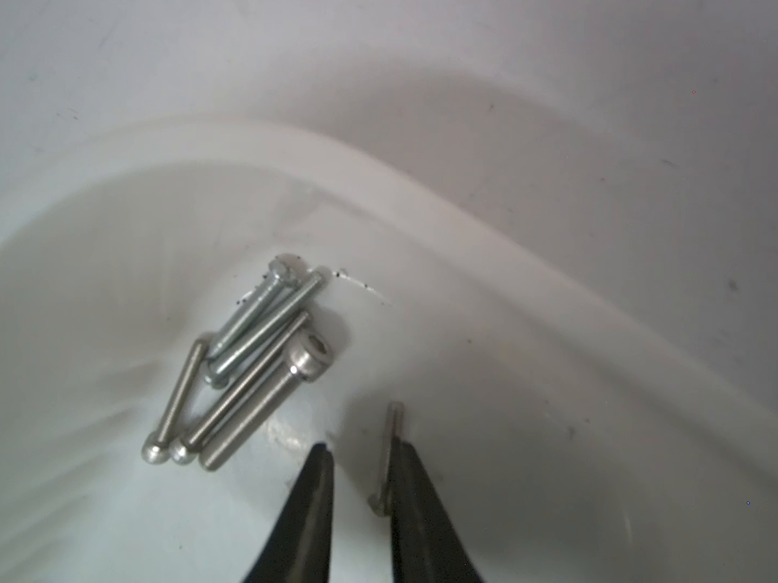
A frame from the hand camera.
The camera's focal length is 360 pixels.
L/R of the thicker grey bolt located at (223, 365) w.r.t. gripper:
left
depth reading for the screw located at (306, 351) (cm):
10.3
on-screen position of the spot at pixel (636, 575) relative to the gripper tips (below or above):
below
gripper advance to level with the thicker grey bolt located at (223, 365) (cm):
2.0
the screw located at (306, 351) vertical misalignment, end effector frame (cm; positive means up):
+1.9
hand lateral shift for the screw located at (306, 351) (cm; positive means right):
-1.4
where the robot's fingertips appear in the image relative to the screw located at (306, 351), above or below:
below
